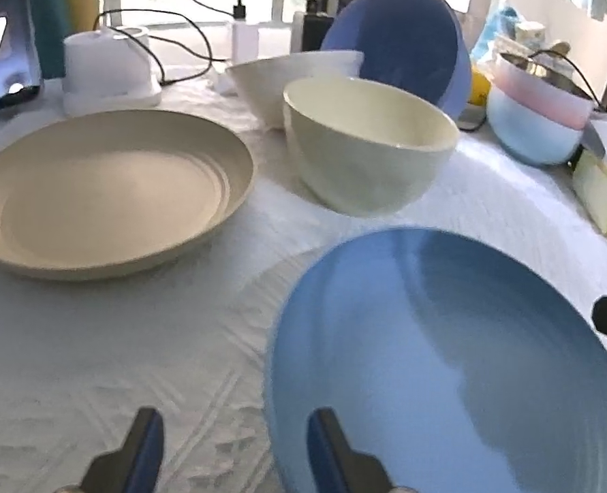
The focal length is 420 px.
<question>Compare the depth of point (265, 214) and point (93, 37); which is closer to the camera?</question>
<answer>point (265, 214)</answer>
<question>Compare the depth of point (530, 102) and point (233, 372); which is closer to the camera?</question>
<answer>point (233, 372)</answer>
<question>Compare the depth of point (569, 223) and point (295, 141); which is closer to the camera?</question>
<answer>point (295, 141)</answer>
